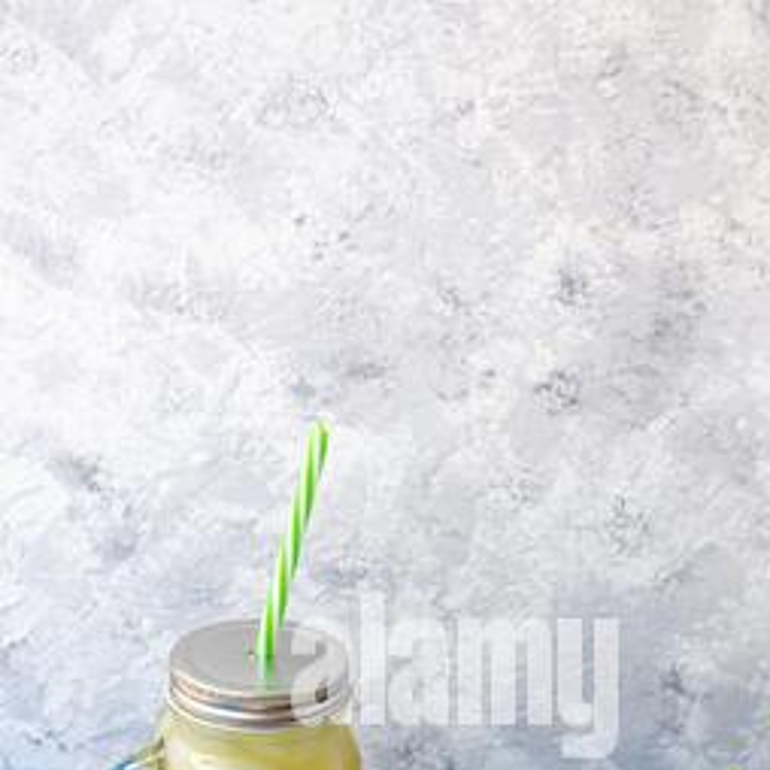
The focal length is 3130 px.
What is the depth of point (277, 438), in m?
1.34
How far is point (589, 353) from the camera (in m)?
1.33
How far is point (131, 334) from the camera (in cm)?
131.2
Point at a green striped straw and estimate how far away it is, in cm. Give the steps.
Position in the image: (292, 547)
Opposite edges: (262, 668), (322, 425)
Size in pixels = √((322 − 262)² + (668 − 425)²) = 250 px
True size ≈ 9.5 cm
Depth = focal length × true size ÷ size in pixels = 3130 × 9.5 ÷ 250 = 118.9 cm
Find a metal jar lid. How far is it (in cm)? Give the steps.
Position in the image: (244, 686)
Opposite edges: (171, 674), (350, 680)
Size in pixels = √((350 − 171)² + (680 − 674)²) = 179 px
True size ≈ 7.0 cm
Depth = focal length × true size ÷ size in pixels = 3130 × 7.0 ÷ 179 = 122.4 cm
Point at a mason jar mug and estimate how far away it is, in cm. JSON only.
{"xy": [241, 762], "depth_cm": 122.6}
